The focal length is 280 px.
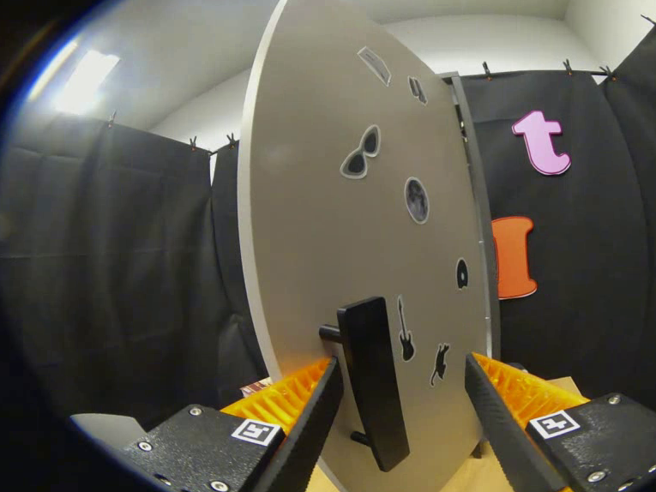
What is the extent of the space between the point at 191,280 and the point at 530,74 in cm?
176.1

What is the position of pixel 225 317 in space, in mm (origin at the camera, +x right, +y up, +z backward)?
(-512, -382, -1254)

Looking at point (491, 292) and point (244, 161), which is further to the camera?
point (491, 292)

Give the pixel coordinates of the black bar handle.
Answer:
(371,382)

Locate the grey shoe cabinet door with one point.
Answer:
[325, 224]

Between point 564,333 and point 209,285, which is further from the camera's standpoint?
point 209,285

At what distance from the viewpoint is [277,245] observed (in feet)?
0.473

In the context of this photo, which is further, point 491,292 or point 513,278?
point 513,278

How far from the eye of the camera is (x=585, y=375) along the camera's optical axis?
588 millimetres

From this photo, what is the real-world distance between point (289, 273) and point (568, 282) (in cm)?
95.6

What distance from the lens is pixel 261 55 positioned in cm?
14.5

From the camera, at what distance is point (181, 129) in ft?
7.732

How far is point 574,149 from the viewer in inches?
24.89

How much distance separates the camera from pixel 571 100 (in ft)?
2.001

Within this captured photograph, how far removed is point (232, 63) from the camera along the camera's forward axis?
1.910 m

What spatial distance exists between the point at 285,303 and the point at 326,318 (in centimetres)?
3.0

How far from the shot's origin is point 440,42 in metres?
1.202

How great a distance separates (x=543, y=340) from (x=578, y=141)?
2.760 ft

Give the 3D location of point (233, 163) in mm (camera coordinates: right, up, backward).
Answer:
(-526, 489, -1389)
